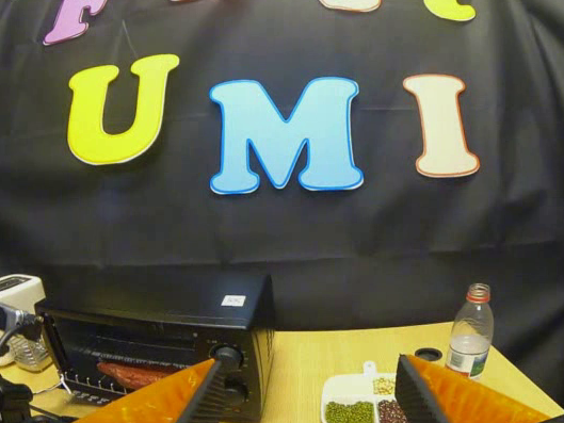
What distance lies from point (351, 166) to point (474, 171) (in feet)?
0.969

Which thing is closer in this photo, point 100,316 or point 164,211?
point 100,316

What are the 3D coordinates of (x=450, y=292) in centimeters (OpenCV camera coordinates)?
(37.8, 20.6, 68.5)

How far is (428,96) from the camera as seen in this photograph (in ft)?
2.319

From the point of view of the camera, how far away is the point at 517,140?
0.688m

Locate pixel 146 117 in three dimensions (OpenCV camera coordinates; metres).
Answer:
(-0.328, -0.256, 0.753)

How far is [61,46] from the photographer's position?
0.754 m

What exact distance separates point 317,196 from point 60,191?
2.186 feet

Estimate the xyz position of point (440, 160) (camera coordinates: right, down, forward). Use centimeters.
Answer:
(35.2, -13.2, 69.9)

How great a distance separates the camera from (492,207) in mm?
687

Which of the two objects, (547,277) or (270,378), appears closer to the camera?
(270,378)

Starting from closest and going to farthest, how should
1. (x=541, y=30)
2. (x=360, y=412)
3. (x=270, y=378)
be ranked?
(x=360, y=412) < (x=270, y=378) < (x=541, y=30)

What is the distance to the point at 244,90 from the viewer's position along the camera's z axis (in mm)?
734

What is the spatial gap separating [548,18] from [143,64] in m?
1.150

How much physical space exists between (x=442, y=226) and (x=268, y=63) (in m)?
0.582

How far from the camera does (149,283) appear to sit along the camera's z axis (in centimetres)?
51.7

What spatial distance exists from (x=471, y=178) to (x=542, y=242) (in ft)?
0.888

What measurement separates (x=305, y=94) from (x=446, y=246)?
0.496 metres

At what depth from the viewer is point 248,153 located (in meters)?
0.735

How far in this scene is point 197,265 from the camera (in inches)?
29.19

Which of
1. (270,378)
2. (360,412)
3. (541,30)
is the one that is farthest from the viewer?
(541,30)

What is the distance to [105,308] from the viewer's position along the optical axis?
1.308 ft

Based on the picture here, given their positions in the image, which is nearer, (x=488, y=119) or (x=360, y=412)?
(x=360, y=412)
